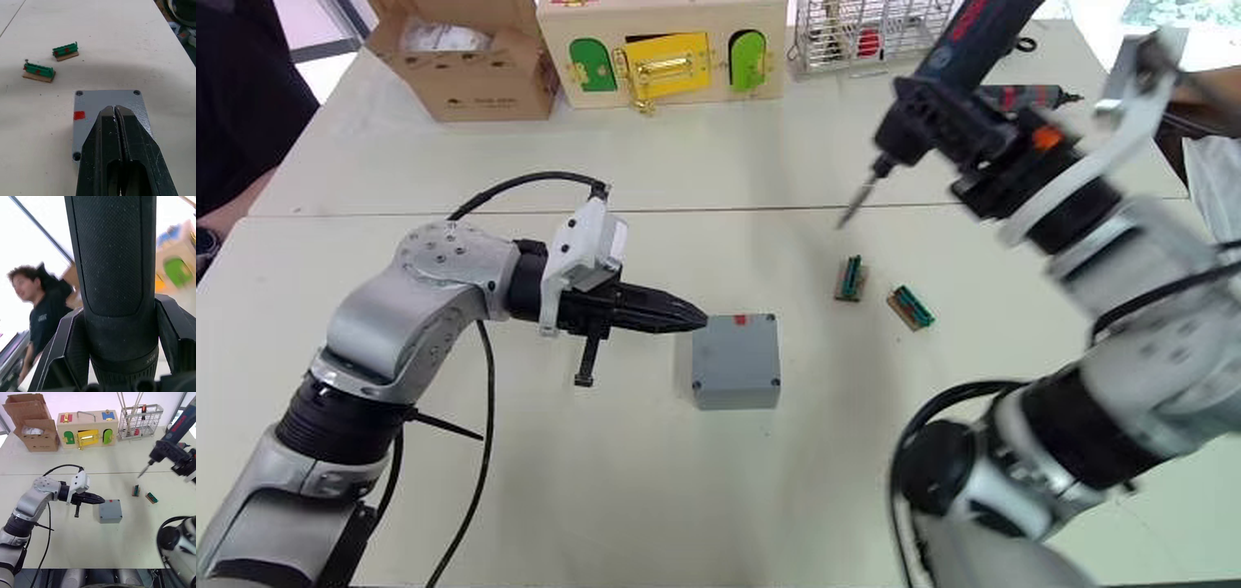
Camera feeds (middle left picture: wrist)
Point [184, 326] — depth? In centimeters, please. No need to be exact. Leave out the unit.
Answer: 6
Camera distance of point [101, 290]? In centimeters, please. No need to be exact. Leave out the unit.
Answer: 7
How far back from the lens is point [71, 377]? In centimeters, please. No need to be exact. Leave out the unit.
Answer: 6
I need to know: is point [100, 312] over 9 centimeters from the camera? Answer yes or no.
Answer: No
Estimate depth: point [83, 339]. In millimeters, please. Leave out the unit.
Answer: 81
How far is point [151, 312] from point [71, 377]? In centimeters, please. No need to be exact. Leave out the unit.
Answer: 4
